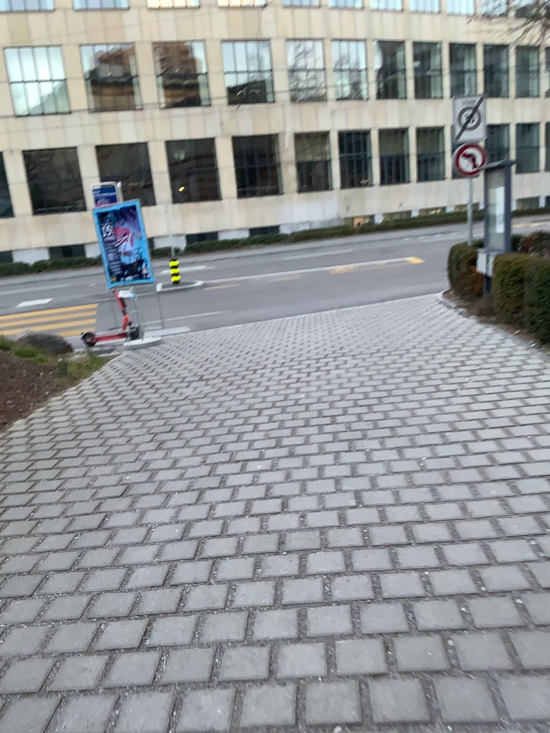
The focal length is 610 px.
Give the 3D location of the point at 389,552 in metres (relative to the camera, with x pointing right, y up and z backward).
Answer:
(0.51, -0.86, -2.69)

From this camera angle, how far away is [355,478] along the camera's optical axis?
140 inches

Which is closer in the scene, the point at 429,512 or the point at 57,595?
the point at 57,595

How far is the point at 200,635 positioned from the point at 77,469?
2.26 meters

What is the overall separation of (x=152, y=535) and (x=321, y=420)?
1866 mm

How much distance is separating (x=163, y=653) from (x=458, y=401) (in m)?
3.14

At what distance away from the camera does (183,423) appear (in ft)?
16.2

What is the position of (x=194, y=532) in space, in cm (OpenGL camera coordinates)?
(-40, -88, -309)

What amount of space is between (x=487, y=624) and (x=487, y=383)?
10.0ft

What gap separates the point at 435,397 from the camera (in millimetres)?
4812

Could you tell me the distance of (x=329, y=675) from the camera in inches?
78.8

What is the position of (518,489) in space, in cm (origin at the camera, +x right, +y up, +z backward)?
(125, -67, -312)

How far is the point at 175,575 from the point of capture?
8.87 feet

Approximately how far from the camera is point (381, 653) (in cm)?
208

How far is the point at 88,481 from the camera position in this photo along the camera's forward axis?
3.99 m

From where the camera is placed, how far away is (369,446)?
13.2 feet

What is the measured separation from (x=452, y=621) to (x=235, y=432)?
261 cm

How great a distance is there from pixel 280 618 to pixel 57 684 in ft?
2.68

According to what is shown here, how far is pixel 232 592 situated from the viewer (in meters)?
2.52
